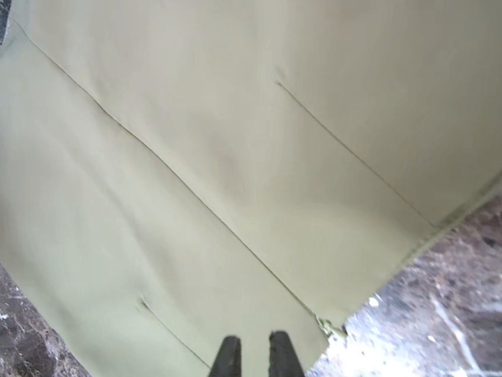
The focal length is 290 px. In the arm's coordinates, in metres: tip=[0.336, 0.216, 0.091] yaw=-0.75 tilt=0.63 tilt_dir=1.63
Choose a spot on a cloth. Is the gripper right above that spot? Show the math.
Cloth: pixel (268, 98)
Where the gripper would land: (317, 272)
Error right in the image ≈ -0.028 m
Error up in the image ≈ 0.093 m
Image right, in the arm's axes = (cos(yaw), sin(yaw)) = (cos(-0.75), sin(-0.75)) = (0.732, -0.682)
Image up, in the arm's axes = (-sin(yaw), cos(yaw)) = (0.682, 0.732)
Move = error right × image right + error up × image up = -0.028 × (0.732, -0.682) + 0.093 × (0.682, 0.732) = (0.043, 0.087) m
Target = tip + move = (0.336, 0.216) + (0.043, 0.087) = (0.379, 0.303) m
Length of the move = √(0.043² + 0.087²) = 0.097 m
Lined up (within 0.02 m)? 0.097 ≥ 0.02, so no
